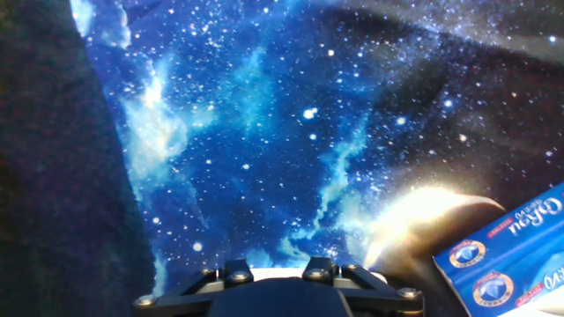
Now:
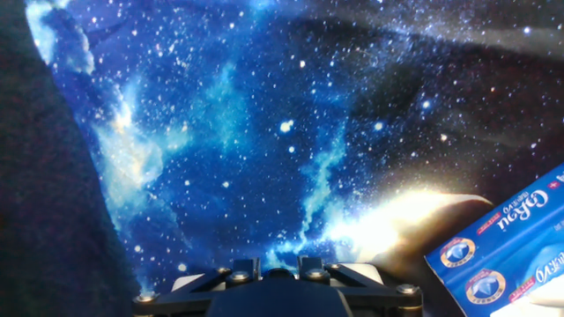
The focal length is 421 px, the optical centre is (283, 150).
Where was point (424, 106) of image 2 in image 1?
[446, 105]
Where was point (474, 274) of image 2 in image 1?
[482, 275]
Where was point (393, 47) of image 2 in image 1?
[422, 43]
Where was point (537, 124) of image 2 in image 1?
[554, 133]
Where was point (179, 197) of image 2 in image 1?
[199, 174]
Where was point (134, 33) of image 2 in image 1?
[171, 11]
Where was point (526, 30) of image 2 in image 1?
[552, 39]
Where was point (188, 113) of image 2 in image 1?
[215, 92]
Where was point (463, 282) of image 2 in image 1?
[471, 282]
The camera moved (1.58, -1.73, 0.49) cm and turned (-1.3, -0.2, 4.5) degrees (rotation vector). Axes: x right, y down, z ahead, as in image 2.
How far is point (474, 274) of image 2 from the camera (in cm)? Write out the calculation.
Match in image 1: (482, 275)
Lens distortion: small
Without the rotation = (482, 275) rotated by (1.3, 0.2, -4.5) degrees = (491, 249)
Parallax in y = 249 - 274 = -25 px
Pixels from centre = 249 - 150 = 99 px
Depth = (focal length * move down - pixels from centre * move ahead) / parallax = (421 * (-1.73) - 99 * 0.49) / (-25) = (-728.33 - 48.51) / (-25) = -776.84 / (-25) = 31.1 cm
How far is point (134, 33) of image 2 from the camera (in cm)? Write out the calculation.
Match in image 1: (171, 11)
Lens distortion: small
Without the rotation = (171, 11) rotated by (1.3, 0.2, -4.5) degrees = (161, 10)
Parallax in x = 161 - 134 = 27 px
Pixels from centre = 161 - 283 = -122 px
Depth = (focal length * move right - pixels from centre * move ahead) / parallax = (421 * 1.58 - (-122) * 0.49) / 27 = (665.18 - (-59.78)) / 27 = 724.96 / 27 = 26.9 cm
